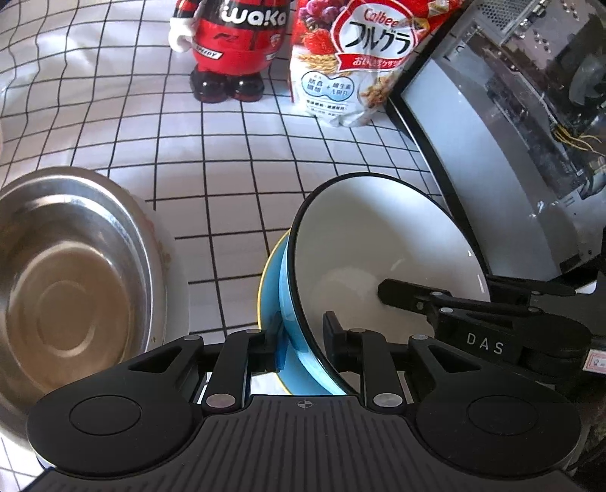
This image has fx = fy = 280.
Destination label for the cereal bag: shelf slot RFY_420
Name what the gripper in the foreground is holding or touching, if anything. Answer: Bowls with dark and yellow rims
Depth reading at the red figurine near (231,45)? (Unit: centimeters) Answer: 21.1 cm
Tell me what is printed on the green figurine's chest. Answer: The figurine is red; it reads "waka".
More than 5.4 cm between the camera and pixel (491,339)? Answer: Yep
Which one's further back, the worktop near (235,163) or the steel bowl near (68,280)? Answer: The worktop
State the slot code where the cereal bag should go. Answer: The cereal bag should go to shelf slot RFY_420.
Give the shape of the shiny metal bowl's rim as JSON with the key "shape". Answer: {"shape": "round"}
